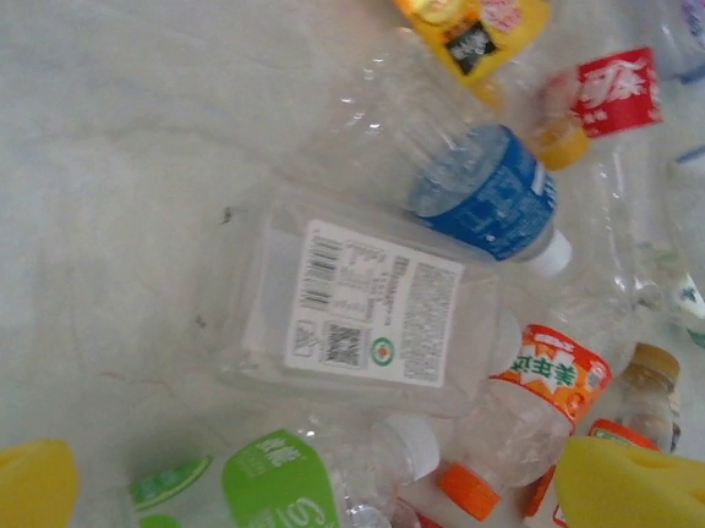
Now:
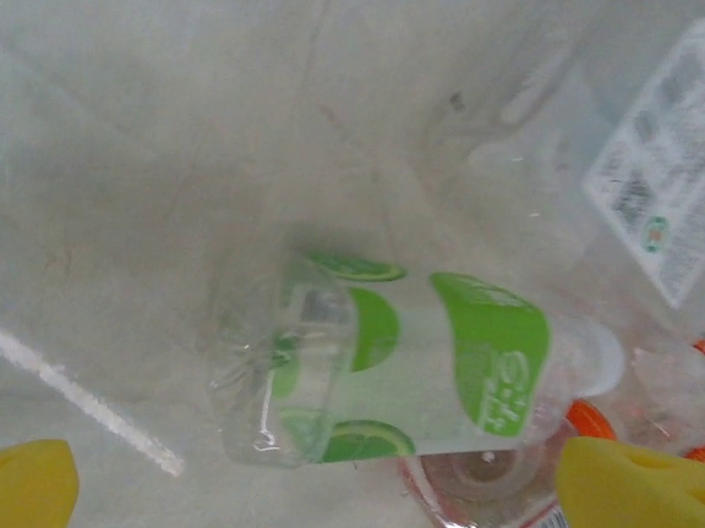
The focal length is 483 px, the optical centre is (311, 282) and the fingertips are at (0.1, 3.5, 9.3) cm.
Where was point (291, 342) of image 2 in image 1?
out of view
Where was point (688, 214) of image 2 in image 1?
[404, 322]
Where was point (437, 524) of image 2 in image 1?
out of view
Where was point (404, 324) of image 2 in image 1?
out of view
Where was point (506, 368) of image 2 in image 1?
[297, 515]
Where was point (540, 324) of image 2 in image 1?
[315, 465]
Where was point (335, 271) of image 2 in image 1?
[137, 504]
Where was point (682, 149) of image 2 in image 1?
[366, 289]
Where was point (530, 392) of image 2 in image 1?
[335, 519]
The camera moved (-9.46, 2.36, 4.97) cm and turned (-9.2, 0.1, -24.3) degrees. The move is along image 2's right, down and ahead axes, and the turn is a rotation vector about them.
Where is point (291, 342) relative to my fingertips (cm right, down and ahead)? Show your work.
Match in image 1: out of view, so can't triangulate
Estimated depth ≈ 12.1 cm
Right of the camera = (x - centre x) · depth / focal length = (291 - 311) · 12.1 / 483 = -0.5 cm
Down from the camera = (y - centre y) · depth / focal length = (342 - 282) · 12.1 / 483 = 1.5 cm
Offset = (right, down, depth) - fingertips = (-0.5, 1.5, 12.1) - (0.1, 3.5, 9.3) = (-0.6, -2.0, 2.8) cm
Would the fingertips close on that exact spot? no
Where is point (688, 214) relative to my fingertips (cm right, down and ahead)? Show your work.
Match in image 1: (404, 322)
Lens distortion: small
Corrected for the turn = (404, 322) rotated by (9.2, -0.1, 24.3) degrees = (394, 281)
Parallax in x = 394 - 688 = -294 px
Pixels from centre = 394 - 311 = 83 px
Depth = (focal length · move right - pixels from centre · move ahead) / parallax = (483 · (-9.46) - 83 · 4.97) / (-294) = (-4569.18 - 412.51) / (-294) = -4981.69 / (-294) = 16.9 cm
Right of the camera ≈ 13.4 cm
Down from the camera ≈ -2.4 cm
Offset = (right, down, depth) - fingertips = (13.4, -2.4, 16.9) - (0.1, 3.5, 9.3) = (13.3, -5.9, 7.6) cm
Would the fingertips close on that exact spot? no
